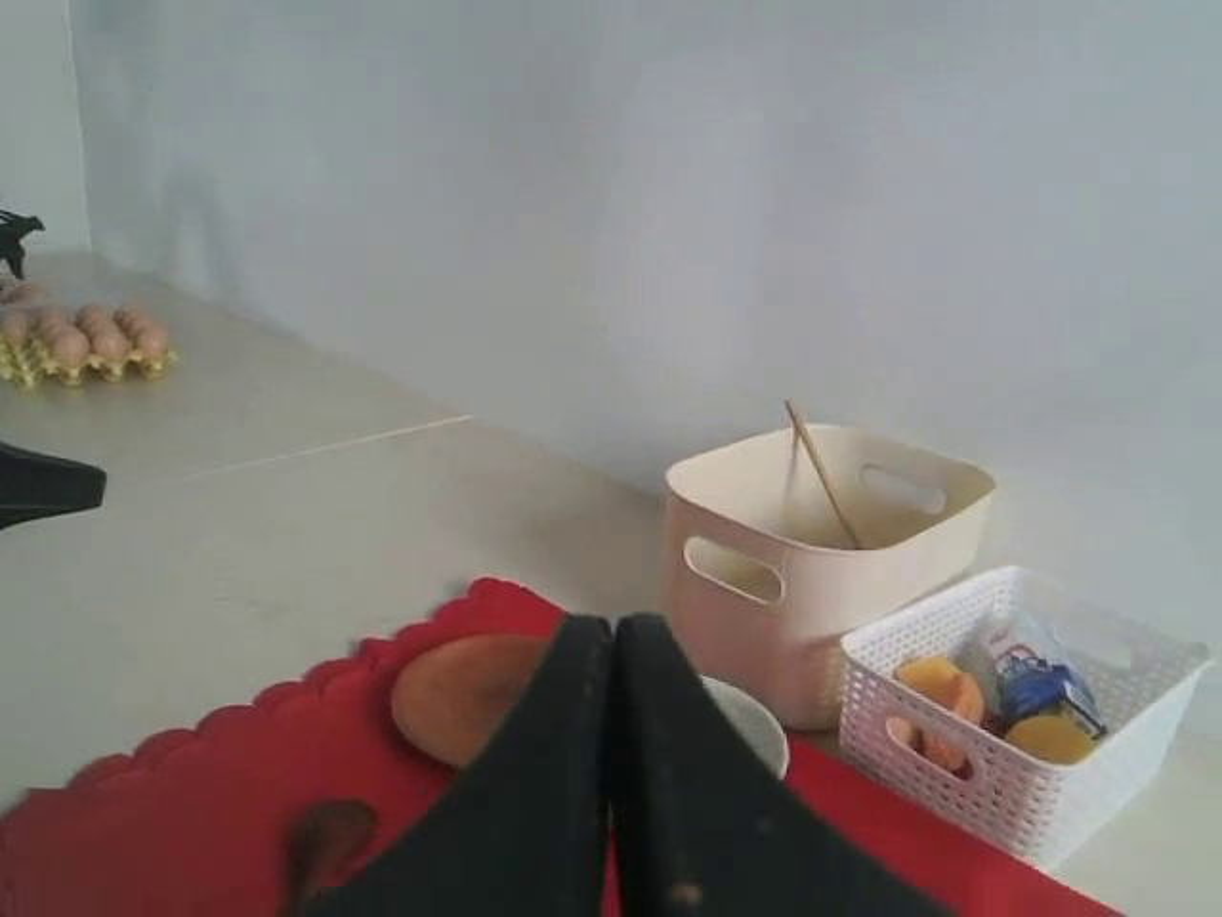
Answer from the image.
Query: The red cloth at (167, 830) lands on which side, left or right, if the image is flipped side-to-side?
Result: Right.
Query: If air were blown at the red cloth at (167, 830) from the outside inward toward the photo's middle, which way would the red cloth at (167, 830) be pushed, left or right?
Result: Right.
